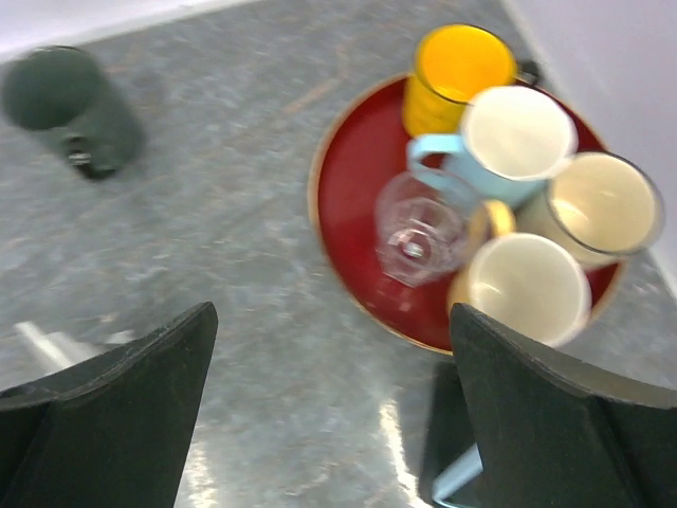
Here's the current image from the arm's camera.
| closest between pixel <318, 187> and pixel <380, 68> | pixel <318, 187> |
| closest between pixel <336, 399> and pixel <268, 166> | pixel <336, 399> |
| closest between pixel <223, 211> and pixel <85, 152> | pixel <85, 152> |
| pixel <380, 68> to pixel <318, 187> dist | 7.0 inches |
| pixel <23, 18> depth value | 18.4 inches |
